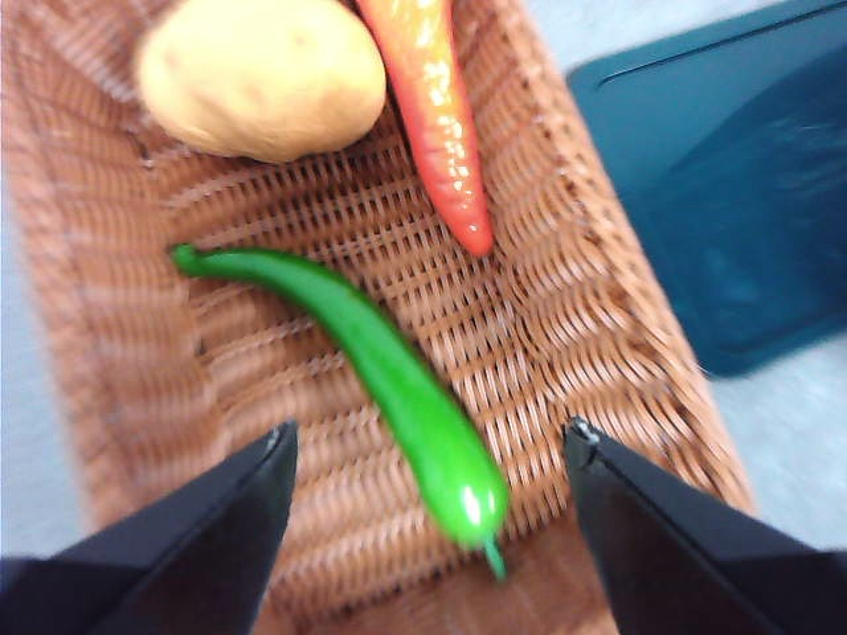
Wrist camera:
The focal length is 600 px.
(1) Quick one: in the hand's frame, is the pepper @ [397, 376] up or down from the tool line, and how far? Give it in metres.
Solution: 0.026 down
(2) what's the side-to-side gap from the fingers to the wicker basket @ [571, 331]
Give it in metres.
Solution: 0.054 right
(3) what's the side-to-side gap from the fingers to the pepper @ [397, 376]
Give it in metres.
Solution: 0.013 left
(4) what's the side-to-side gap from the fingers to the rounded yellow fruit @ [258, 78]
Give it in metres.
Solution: 0.063 left
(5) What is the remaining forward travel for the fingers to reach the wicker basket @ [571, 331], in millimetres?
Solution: 105
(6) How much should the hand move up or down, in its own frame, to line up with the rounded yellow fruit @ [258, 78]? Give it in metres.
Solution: 0.077 up
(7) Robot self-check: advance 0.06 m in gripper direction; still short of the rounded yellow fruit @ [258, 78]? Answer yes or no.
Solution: Yes
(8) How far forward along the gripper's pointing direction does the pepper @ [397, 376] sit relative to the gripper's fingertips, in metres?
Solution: 0.084
